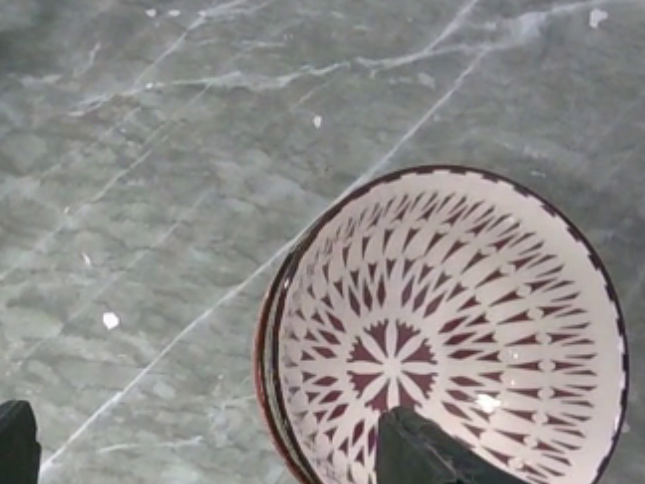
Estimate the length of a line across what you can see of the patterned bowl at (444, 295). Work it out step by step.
True span: about 11.5 cm
Opposite edges: (256, 374), (620, 315)
Span in pixels = sqrt((620 - 256)^2 + (374 - 315)^2) = 369 px
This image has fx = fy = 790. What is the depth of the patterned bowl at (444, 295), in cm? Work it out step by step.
Depth = focal length * true span / span in pixels = 790 * 11.5 / 369 = 24.6 cm
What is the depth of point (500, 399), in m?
0.267
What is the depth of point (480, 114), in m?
0.361
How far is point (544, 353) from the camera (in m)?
0.261
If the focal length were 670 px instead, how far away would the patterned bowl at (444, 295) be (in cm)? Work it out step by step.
Depth = focal length * true span / span in pixels = 670 * 11.5 / 369 = 20.9 cm
